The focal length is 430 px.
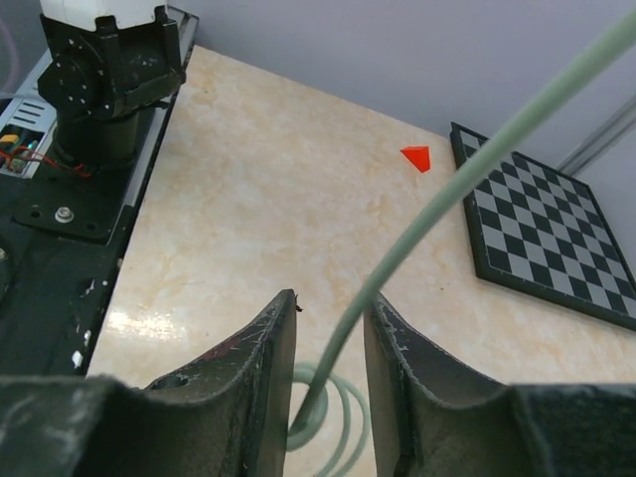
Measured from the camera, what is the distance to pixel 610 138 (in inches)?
29.69

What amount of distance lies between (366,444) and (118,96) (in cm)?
33.0

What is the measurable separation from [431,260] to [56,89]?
1.339 feet

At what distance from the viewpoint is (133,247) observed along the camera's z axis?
0.381 meters

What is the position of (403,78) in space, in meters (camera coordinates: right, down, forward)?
(0.139, -0.258, 0.684)

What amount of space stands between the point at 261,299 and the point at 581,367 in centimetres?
41.0

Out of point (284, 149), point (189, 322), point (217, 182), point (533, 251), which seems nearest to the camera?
point (189, 322)

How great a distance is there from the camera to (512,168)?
2.310 ft

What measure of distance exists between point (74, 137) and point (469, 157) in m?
0.537

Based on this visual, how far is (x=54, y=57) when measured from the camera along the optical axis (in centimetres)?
31.8

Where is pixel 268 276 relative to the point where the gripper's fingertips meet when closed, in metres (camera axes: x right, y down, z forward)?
(-0.051, 0.015, 0.267)

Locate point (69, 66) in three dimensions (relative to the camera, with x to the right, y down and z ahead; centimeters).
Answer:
(-17.0, -11.8, 30.1)

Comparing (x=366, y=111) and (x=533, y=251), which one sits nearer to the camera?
(x=533, y=251)

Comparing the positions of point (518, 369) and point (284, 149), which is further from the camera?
point (284, 149)

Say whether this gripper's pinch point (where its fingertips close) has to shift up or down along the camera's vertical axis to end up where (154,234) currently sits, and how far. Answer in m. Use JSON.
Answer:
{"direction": "up", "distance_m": 0.026}

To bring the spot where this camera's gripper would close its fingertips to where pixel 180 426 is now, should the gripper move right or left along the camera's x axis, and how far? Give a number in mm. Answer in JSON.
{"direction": "left", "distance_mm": 19}

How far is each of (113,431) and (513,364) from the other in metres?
0.511

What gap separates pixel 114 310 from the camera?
34.3 cm

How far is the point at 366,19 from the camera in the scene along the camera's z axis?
61.6 cm

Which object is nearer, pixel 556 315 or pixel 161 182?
pixel 161 182

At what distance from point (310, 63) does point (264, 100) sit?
140 millimetres

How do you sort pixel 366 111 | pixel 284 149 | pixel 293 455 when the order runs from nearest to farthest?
pixel 293 455 → pixel 284 149 → pixel 366 111

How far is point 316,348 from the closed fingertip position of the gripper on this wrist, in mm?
254

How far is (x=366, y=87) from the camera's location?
2.289ft

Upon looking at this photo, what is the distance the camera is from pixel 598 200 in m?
0.766

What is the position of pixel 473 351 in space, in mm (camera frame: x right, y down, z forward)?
(171, 123, 460)

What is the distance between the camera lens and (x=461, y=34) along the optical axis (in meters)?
0.629
